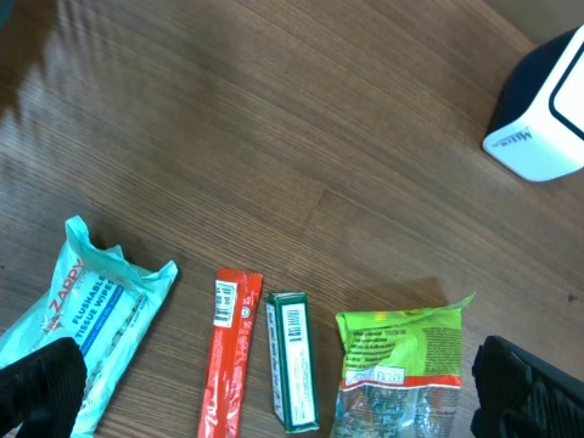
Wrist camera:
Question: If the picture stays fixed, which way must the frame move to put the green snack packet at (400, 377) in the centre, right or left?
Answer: right

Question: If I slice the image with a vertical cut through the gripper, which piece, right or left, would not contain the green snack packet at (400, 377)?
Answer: left

